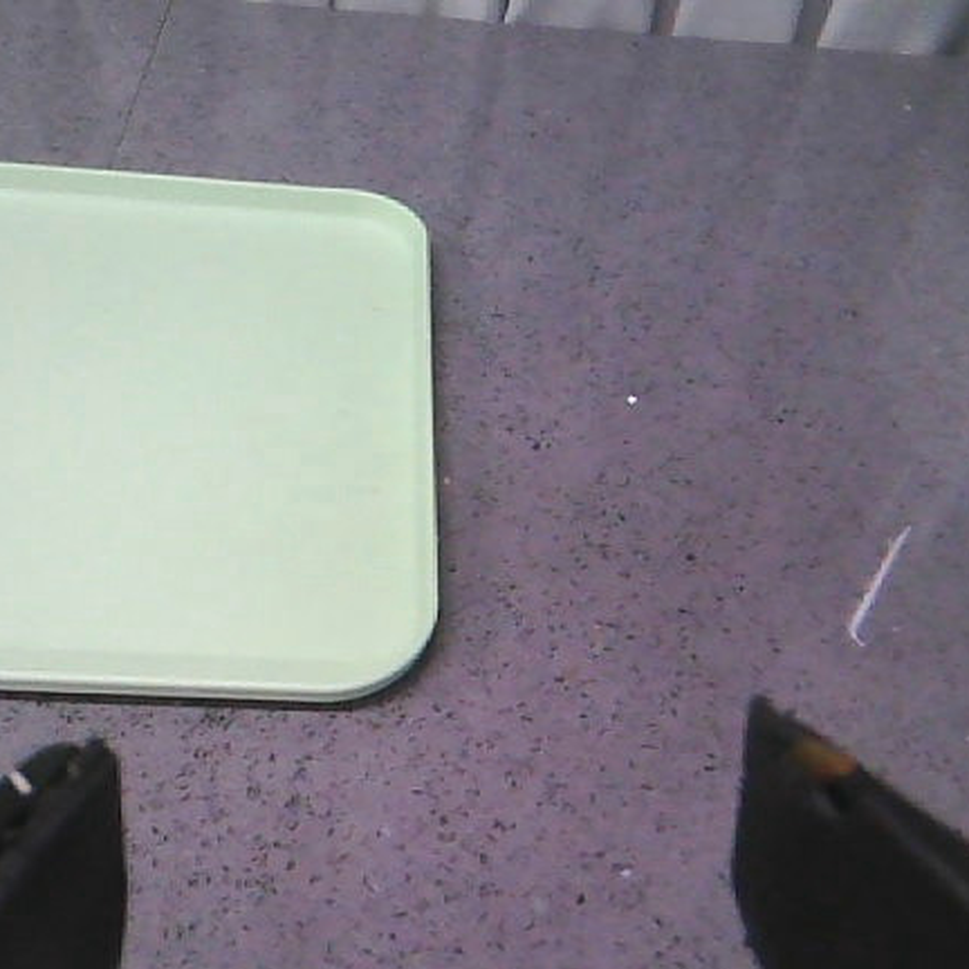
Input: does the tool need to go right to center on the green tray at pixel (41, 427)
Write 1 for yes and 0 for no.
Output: 0
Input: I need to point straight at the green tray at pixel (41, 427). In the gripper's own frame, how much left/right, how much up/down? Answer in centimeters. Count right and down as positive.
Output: (-13.0, 3.7)
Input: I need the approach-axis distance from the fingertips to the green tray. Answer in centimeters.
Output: 27.2
